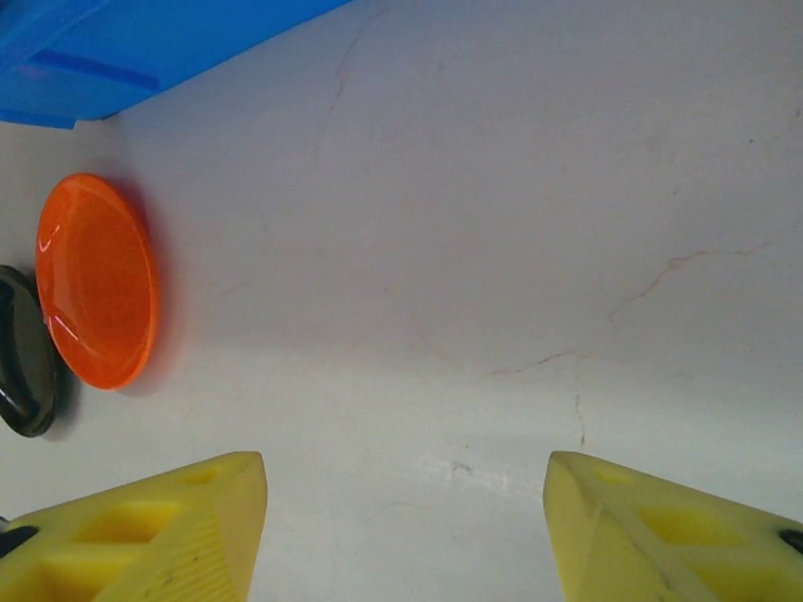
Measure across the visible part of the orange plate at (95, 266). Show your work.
Actual size ≈ 14.7 cm
Opposite edges: (97, 177), (97, 386)
Size in pixels = 386 - 177 = 209 px
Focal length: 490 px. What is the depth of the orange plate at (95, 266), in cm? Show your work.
Distance = focal length · actual size / size in pixels = 490 · 14.7 / 209 = 34.5 cm
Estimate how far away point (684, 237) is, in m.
0.17
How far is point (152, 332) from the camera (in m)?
0.31
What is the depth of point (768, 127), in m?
0.15
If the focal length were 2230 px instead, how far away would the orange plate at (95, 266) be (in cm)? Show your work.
Distance = focal length · actual size / size in pixels = 2230 · 14.7 / 209 = 156.8 cm
